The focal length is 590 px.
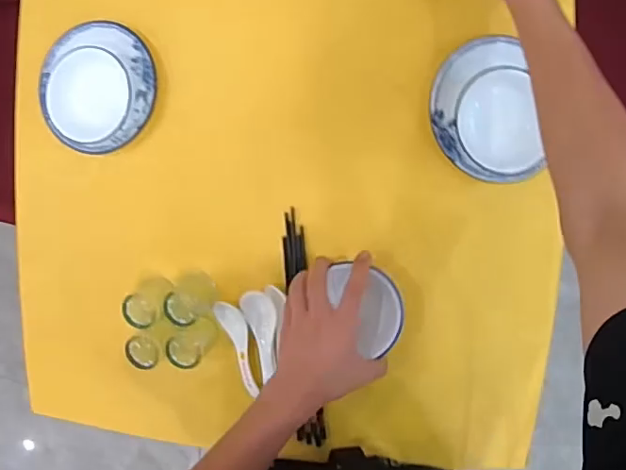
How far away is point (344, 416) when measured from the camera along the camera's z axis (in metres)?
0.713

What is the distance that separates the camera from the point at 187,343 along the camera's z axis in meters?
0.646

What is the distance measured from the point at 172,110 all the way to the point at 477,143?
1.142 feet

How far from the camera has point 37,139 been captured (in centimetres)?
68.4

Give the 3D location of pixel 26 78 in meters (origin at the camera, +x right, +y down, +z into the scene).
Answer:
(-0.370, -0.197, 0.670)

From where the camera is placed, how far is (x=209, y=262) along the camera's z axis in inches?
26.94

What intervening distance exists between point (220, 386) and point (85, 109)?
37.2 centimetres

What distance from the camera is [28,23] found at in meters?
0.649

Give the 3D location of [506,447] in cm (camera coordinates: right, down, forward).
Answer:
(25.2, 27.7, 69.4)

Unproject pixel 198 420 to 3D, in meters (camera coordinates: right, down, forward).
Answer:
(-0.143, 0.242, 0.719)

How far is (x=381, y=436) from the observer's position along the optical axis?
713 mm

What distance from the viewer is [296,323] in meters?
0.584

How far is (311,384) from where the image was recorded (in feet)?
1.809

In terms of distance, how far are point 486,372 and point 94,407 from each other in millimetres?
517

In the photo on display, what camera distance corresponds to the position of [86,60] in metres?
0.605
